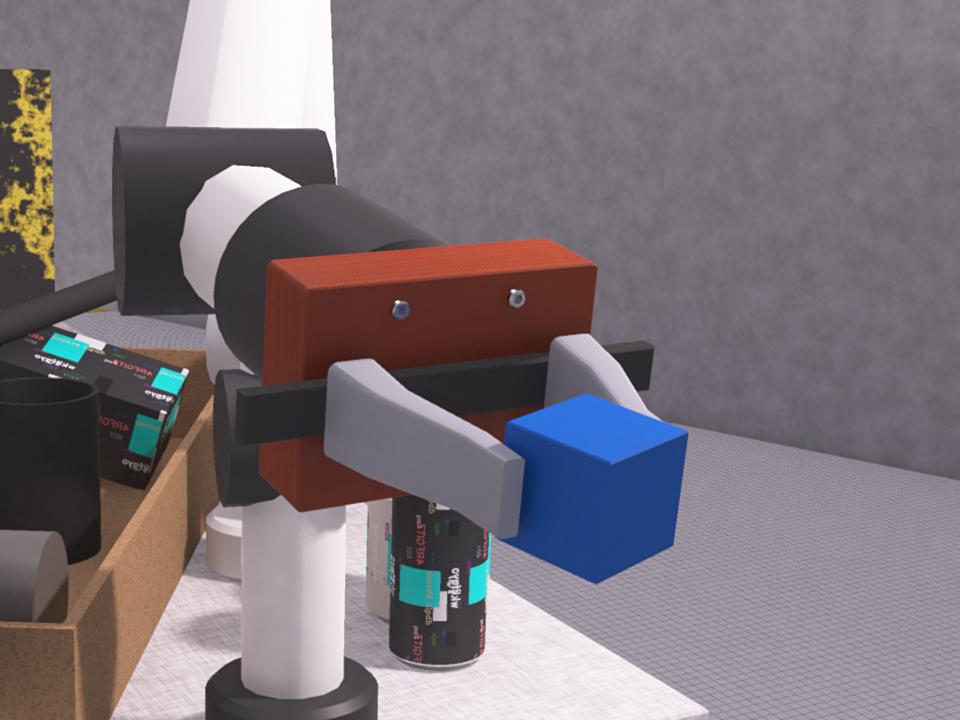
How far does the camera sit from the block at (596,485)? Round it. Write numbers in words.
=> Thirty-six centimetres.
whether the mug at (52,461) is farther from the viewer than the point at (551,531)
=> Yes.
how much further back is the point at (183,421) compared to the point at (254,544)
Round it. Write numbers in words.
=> Fifty-seven centimetres.
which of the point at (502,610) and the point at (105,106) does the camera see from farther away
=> The point at (105,106).
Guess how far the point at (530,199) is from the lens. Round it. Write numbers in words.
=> Four hundred fifty-two centimetres.
